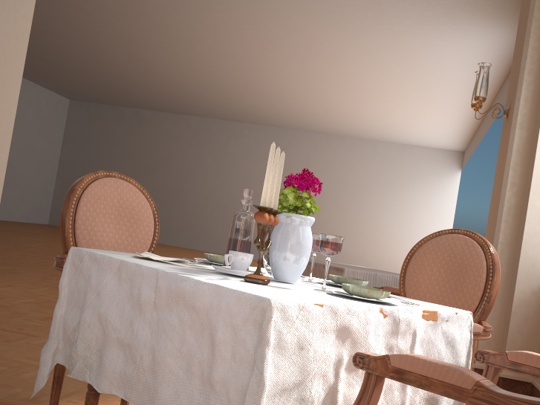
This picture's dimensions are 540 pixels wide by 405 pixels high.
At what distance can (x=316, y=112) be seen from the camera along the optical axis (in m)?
16.5

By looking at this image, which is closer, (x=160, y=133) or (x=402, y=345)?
(x=402, y=345)

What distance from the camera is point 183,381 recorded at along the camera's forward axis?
1350 millimetres

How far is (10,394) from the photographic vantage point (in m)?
2.62

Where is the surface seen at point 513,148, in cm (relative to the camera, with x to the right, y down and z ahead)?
(165, -37, 443)

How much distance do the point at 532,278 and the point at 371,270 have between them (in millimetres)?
1080

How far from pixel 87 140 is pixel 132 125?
5.09 feet

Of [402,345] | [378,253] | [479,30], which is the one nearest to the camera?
[402,345]

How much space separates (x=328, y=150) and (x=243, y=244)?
17.7 metres

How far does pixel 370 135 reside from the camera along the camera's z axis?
1844 centimetres

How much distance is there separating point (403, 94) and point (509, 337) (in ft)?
31.4

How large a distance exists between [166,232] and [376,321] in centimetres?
1897

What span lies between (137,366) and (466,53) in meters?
9.50

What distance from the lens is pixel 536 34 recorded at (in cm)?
447

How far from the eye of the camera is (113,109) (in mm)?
20769

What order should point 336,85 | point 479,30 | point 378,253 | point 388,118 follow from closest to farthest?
point 479,30 < point 336,85 < point 388,118 < point 378,253

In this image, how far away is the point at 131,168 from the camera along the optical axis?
67.2 feet

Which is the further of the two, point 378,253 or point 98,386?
point 378,253

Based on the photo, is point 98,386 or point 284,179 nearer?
point 98,386

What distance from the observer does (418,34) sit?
953cm

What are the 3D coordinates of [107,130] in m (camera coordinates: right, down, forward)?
(-5.07, -2.24, 20.74)

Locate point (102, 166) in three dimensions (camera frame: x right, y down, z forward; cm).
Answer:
(-522, -111, 2068)

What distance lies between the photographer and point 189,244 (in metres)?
19.9
